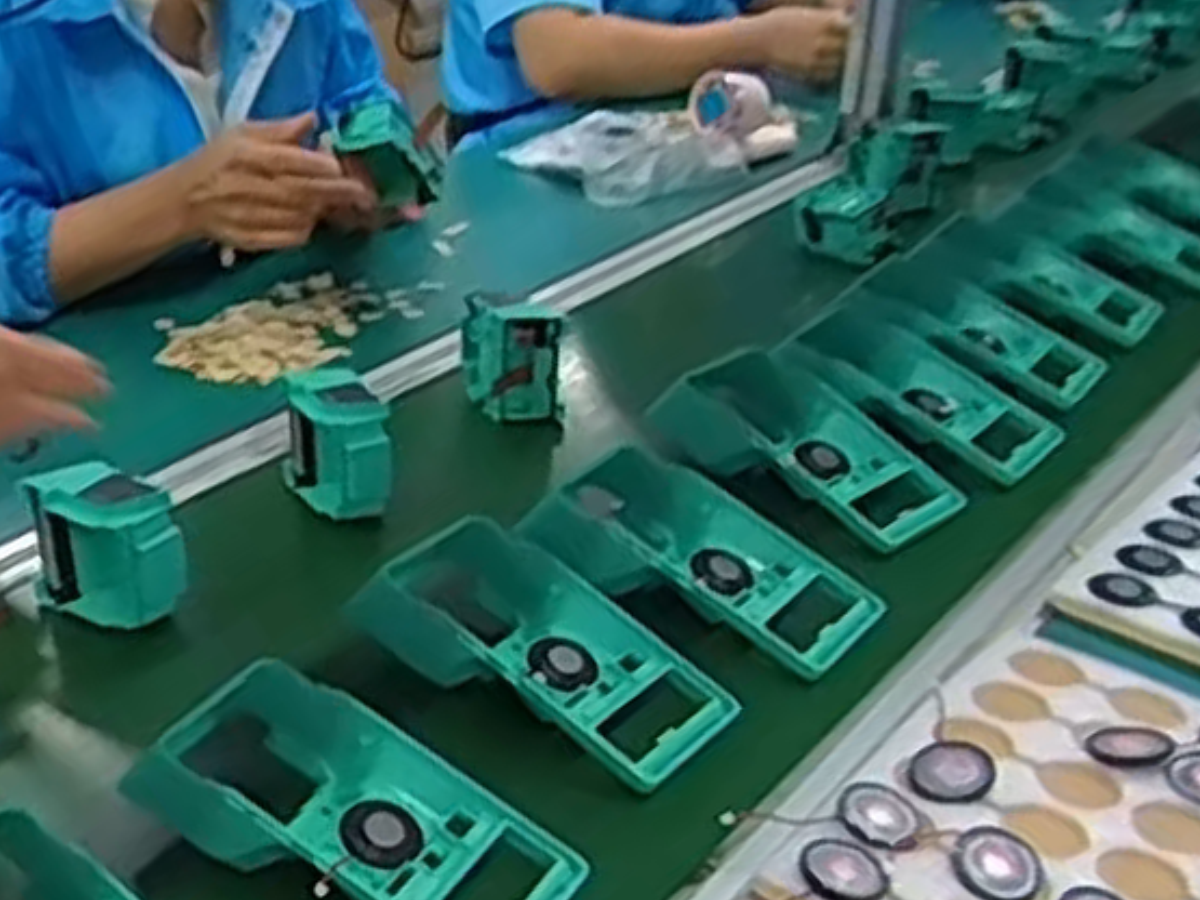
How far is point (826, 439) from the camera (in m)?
0.865
